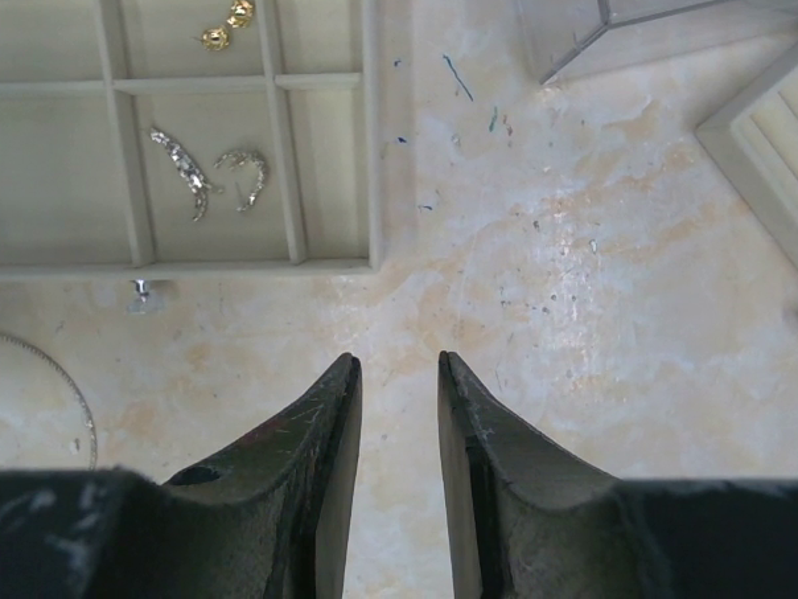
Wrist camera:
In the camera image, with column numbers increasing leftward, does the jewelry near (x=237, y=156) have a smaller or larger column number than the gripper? Larger
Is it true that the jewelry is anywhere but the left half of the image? No
